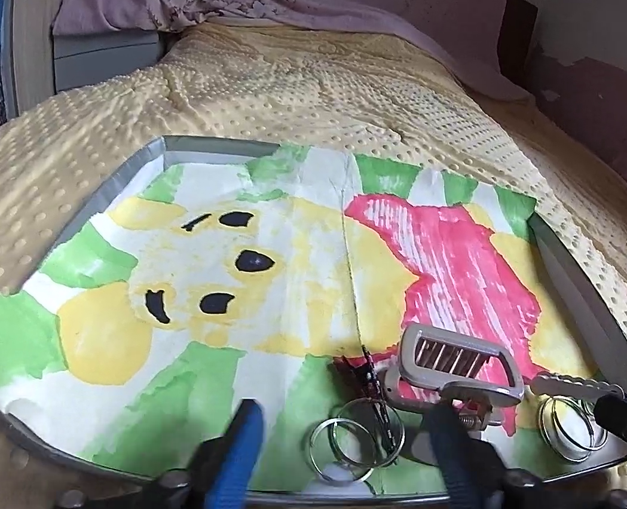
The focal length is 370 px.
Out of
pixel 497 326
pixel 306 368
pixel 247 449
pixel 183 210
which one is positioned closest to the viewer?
pixel 247 449

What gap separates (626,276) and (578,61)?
1.185 m

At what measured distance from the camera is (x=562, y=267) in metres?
0.261

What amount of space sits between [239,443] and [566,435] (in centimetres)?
17.9

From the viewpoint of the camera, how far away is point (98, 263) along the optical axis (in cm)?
18.4

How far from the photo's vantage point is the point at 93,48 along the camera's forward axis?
0.932 m

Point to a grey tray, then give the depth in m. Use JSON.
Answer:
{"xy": [583, 290], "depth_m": 0.234}

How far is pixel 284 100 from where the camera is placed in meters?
0.484

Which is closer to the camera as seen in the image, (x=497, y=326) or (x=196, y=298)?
(x=196, y=298)

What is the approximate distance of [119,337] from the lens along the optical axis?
0.512 ft

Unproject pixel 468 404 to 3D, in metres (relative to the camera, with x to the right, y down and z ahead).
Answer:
(0.062, 0.059, 0.130)

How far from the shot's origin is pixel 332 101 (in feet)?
1.820

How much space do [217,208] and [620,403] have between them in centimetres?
27.6

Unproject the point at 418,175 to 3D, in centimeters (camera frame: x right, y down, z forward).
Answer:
(8.6, -6.8, 29.7)

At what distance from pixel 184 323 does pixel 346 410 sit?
0.089 metres

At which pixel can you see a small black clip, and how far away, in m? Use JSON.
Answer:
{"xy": [361, 373], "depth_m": 0.161}

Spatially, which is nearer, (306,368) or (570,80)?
(306,368)

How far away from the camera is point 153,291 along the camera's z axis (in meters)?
0.185

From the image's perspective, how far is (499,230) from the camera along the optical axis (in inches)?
11.66
